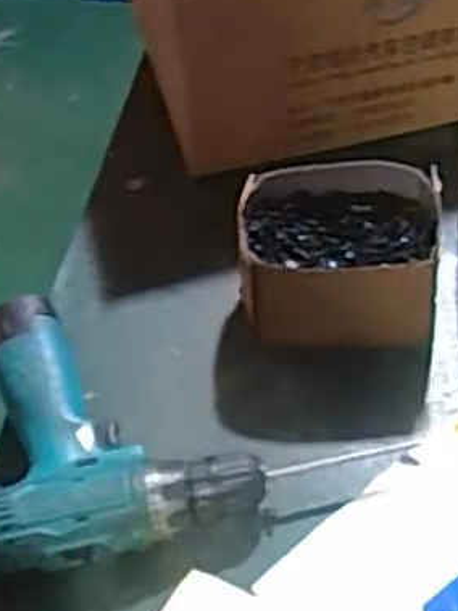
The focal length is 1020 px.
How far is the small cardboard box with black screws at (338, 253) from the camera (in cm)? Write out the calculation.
Endpoints: (238, 253), (437, 253)
Physical size ≈ 14.8 cm
Size in pixels = 437 − 238 = 199 px
Depth = focal length × physical size / size in pixels = 1020 × 14.8 / 199 = 75.9 cm
